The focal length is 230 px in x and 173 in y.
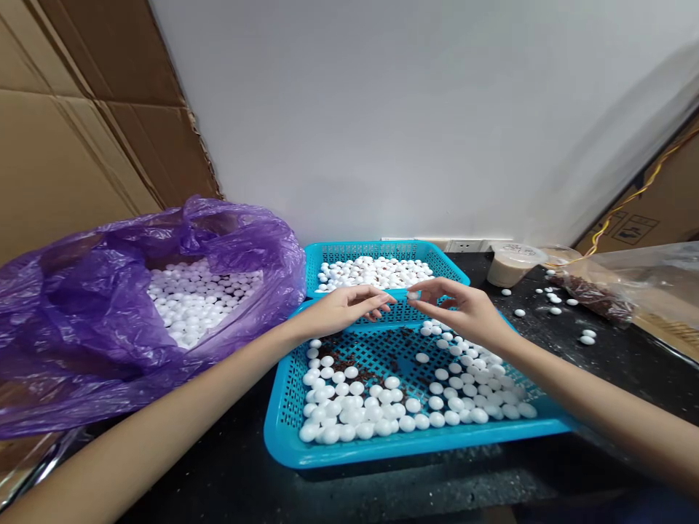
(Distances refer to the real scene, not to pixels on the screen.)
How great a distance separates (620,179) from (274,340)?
30.38 inches

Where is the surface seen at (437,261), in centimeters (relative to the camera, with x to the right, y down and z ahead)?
(18.3, -0.1, 47.0)

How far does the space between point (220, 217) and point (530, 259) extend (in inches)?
22.78

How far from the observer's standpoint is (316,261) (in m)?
0.497

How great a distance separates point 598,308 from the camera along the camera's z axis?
0.379 m

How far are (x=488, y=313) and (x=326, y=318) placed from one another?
0.562ft

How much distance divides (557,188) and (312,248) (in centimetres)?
56.2

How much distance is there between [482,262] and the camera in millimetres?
556

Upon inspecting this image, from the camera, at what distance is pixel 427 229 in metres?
0.555

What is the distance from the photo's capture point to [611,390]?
181mm

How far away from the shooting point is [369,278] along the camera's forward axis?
0.427 metres

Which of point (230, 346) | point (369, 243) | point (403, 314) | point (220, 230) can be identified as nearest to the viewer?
point (230, 346)

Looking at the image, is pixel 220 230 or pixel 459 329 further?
pixel 220 230

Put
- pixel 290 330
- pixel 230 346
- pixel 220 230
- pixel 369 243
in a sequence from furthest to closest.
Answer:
1. pixel 369 243
2. pixel 220 230
3. pixel 230 346
4. pixel 290 330

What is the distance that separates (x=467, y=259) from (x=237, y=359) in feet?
1.805

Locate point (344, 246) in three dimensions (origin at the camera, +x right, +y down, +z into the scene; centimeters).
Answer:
(-0.8, -4.5, 51.1)

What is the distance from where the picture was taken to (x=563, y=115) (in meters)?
0.390

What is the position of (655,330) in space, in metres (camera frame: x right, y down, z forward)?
(0.504, 0.150, 0.344)

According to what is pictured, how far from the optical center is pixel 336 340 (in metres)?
0.335

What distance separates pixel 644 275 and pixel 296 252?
0.728 meters

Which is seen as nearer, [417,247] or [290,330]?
[290,330]

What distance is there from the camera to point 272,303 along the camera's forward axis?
272 mm

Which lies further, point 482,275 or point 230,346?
point 482,275
